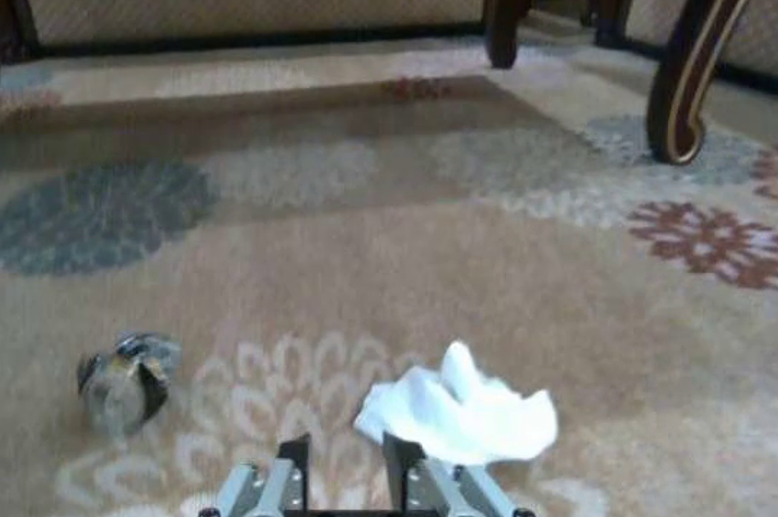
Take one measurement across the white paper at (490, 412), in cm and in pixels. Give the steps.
Physical size ≈ 14.6 cm
Edge pixels: (385, 383), (557, 431)
Size in pixels = √((557 - 385)² + (431 - 383)²) = 179 px
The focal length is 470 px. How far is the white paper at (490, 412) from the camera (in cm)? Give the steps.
Distance = focal length · physical size / size in pixels = 470 · 14.6 / 179 = 38.3 cm
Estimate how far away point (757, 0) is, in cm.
113.8
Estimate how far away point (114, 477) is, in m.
0.392
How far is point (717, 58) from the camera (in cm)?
78.6
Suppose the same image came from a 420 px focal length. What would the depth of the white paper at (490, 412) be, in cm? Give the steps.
Distance = focal length · physical size / size in pixels = 420 · 14.6 / 179 = 34.3 cm
